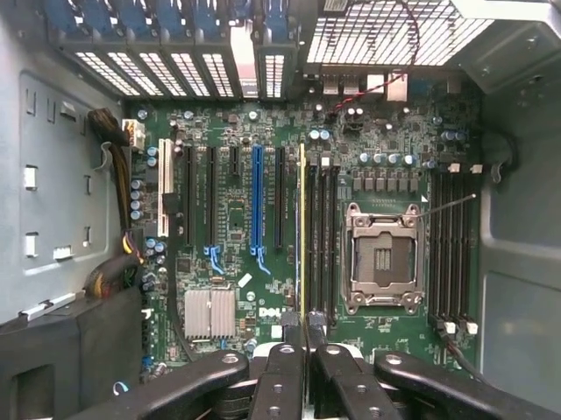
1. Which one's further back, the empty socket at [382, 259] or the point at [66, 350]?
The empty socket at [382, 259] is farther.
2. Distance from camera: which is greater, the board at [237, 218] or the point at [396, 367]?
The farther one is the board at [237, 218].
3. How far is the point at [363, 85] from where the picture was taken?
Looks like 30.4cm.
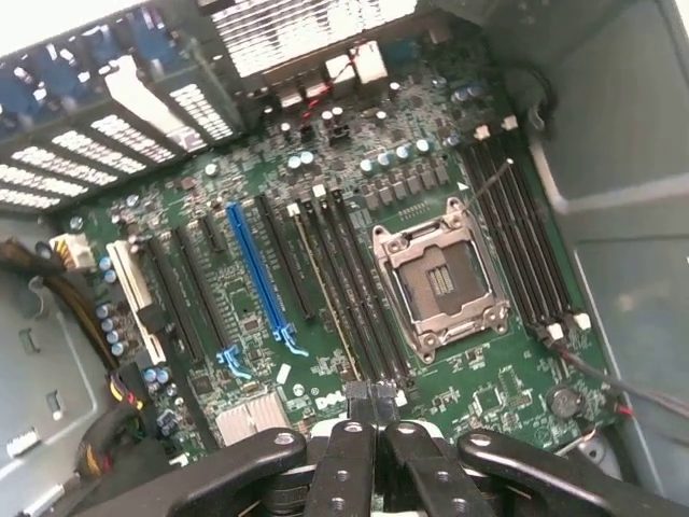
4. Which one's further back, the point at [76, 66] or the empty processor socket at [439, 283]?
The empty processor socket at [439, 283] is farther.
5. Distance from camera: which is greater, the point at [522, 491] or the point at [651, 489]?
The farther one is the point at [651, 489].
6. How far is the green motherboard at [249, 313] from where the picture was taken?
Looks like 29.6cm.
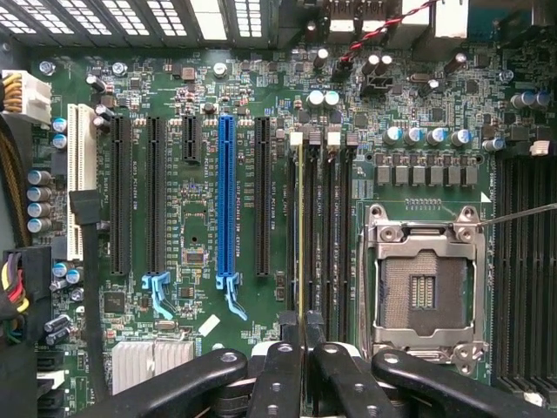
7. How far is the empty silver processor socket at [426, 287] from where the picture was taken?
Looks like 20.2cm.
